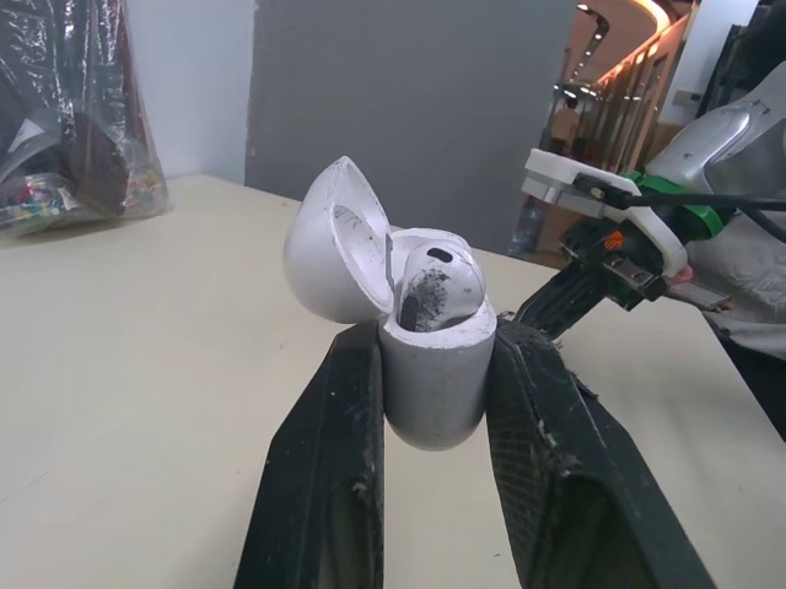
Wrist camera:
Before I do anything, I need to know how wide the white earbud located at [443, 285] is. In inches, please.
~0.5 in.
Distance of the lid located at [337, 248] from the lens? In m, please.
~0.075 m.
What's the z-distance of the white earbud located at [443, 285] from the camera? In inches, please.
~3.1 in.
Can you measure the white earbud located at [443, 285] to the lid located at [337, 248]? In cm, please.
~1.9 cm.
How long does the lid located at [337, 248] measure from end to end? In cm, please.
~3.0 cm.
